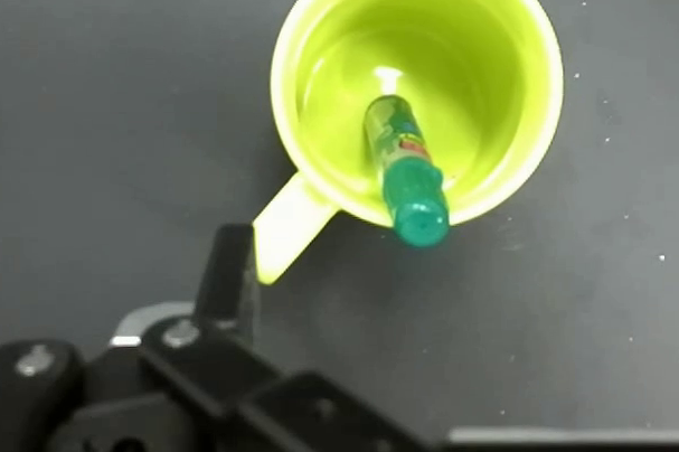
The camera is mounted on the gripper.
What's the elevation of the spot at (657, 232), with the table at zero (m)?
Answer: 0.000 m
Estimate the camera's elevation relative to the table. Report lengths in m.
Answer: 0.338 m
